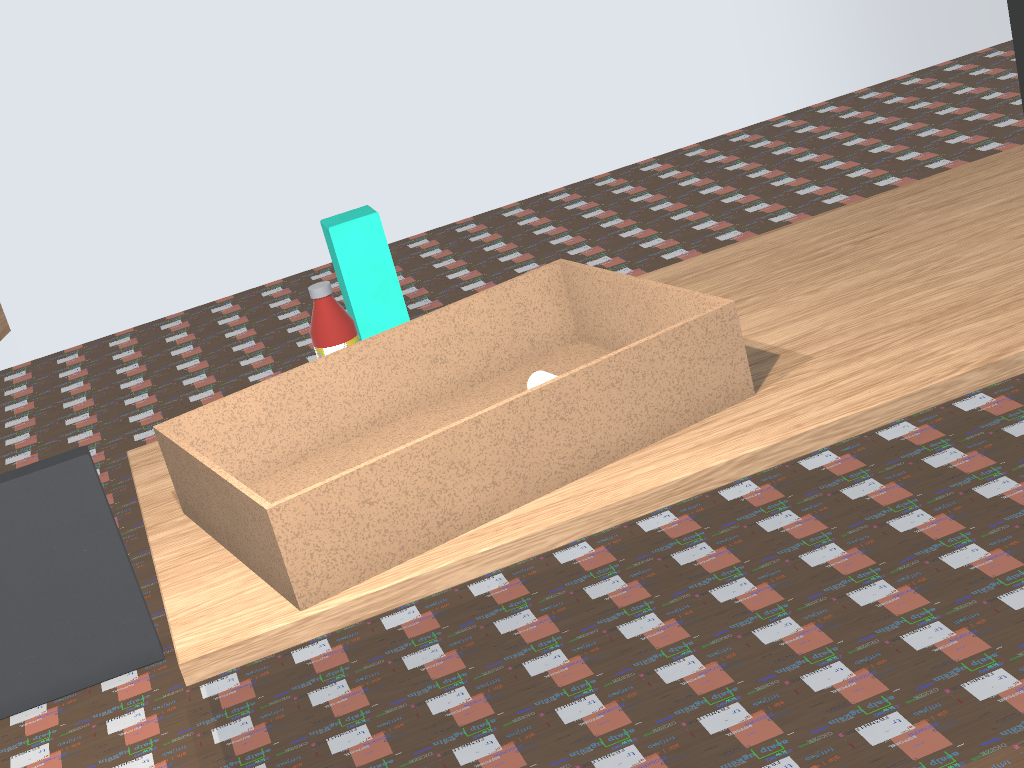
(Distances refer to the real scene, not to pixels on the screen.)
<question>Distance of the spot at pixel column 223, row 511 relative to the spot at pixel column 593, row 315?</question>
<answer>Around 0.61 m, point to point.</answer>
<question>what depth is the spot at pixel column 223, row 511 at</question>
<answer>Approximately 1.84 m.</answer>
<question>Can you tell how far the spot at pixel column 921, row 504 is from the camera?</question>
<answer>It's roughly 3.38 m from the lens.</answer>
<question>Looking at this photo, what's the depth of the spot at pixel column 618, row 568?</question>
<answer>Looks like 3.46 m.</answer>
